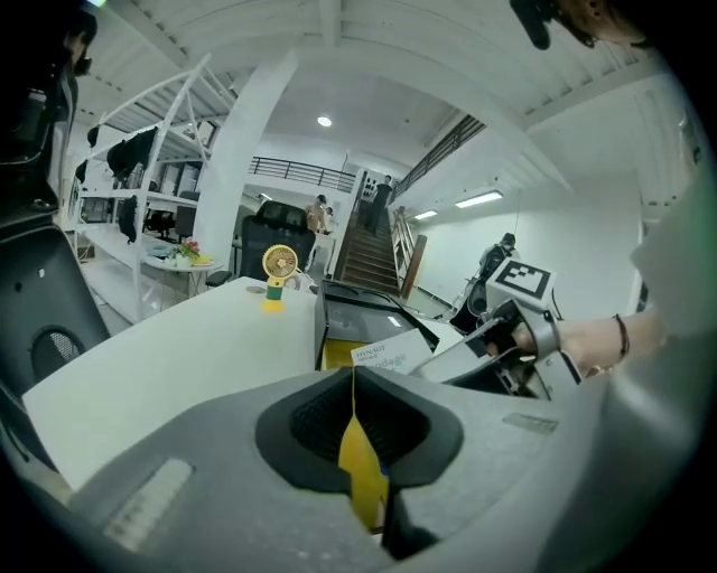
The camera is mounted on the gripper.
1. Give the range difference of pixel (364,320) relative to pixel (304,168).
-5462 millimetres
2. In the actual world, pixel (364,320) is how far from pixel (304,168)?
7487 millimetres
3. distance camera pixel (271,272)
356 millimetres
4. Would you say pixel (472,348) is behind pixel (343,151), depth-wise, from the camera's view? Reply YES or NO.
NO
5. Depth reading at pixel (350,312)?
329 millimetres
